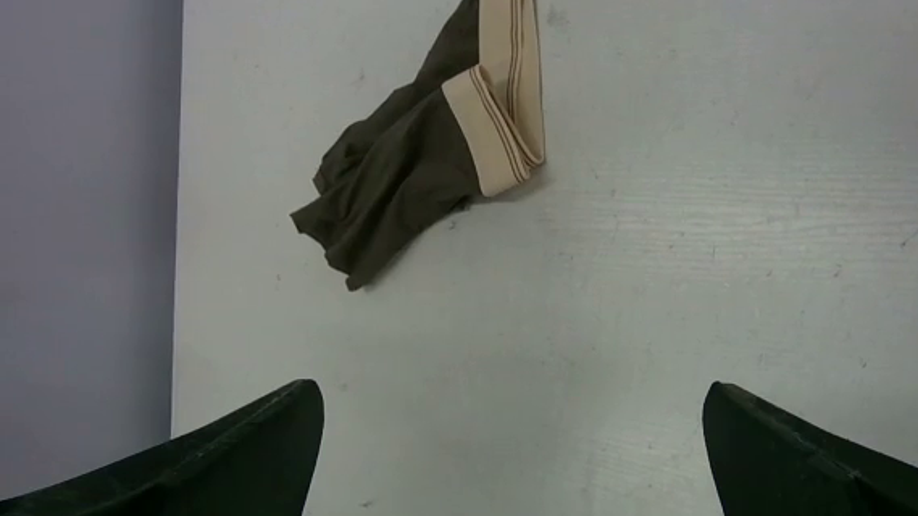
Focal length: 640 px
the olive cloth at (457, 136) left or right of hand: left
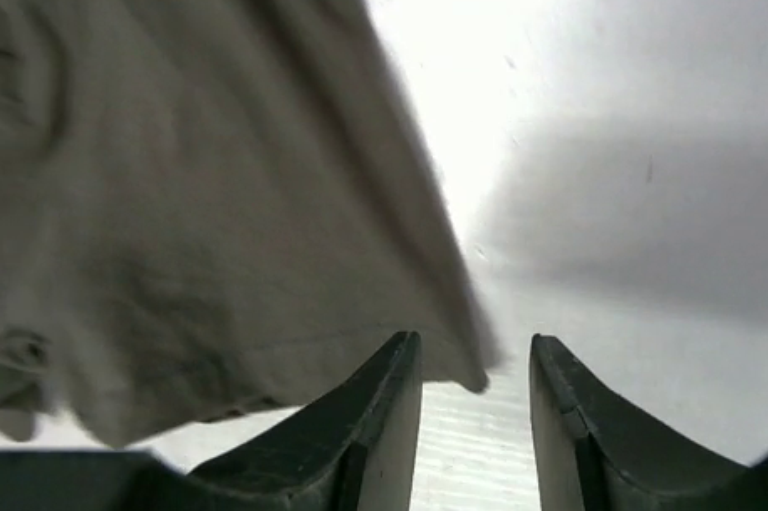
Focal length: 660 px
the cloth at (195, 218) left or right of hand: left
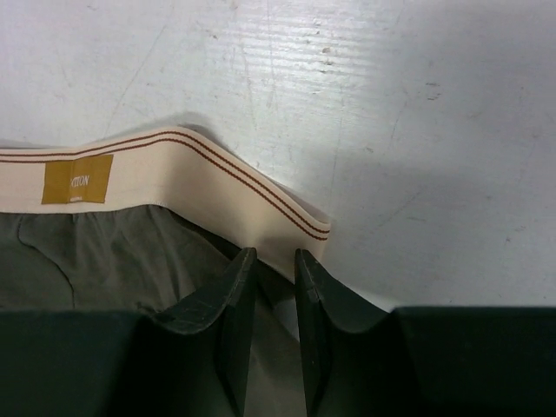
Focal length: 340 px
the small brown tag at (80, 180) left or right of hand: left
